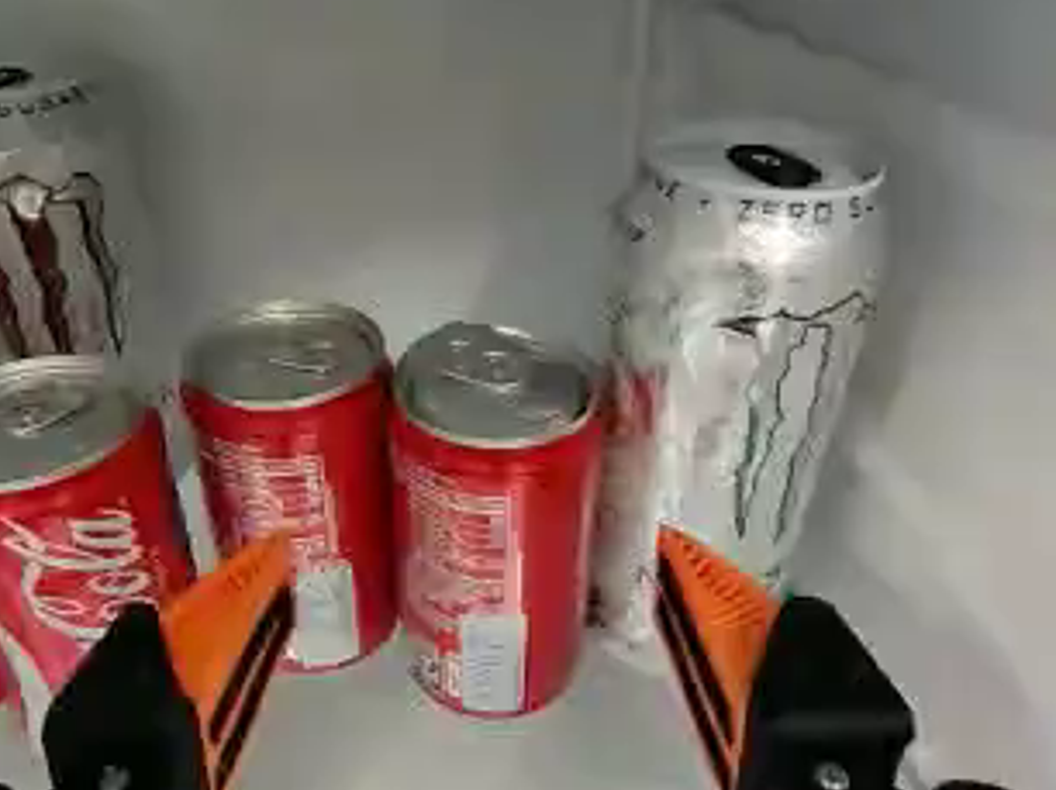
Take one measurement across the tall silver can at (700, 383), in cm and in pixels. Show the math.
Actual span ≈ 5.5 cm
Opposite edges: (613, 377), (844, 394)
Apparent span = sqrt((844 - 613)^2 + (394 - 377)^2) = 232 px
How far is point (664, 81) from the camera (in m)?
0.324
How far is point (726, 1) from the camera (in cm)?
27.9
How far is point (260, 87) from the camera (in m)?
0.313
